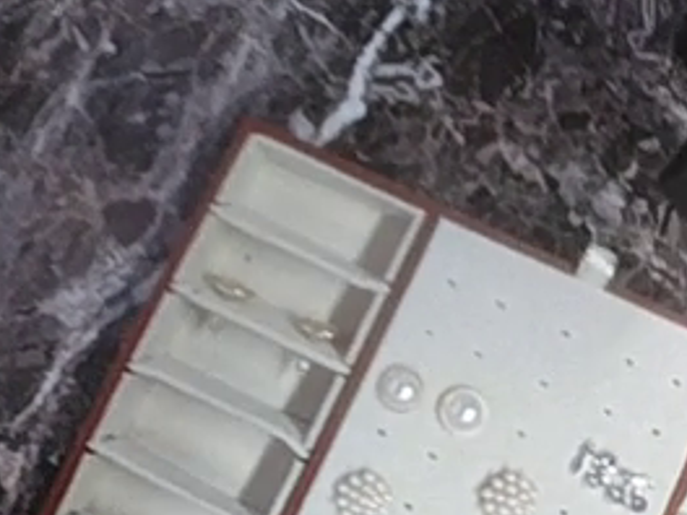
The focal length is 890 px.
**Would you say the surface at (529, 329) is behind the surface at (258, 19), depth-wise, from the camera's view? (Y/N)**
N

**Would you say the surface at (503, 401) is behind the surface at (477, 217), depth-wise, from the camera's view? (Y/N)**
N

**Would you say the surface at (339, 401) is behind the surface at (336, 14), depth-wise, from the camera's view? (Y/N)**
N

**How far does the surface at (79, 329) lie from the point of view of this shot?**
It's about 264 millimeters away.

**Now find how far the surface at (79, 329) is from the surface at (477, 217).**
Approximately 125 millimeters.

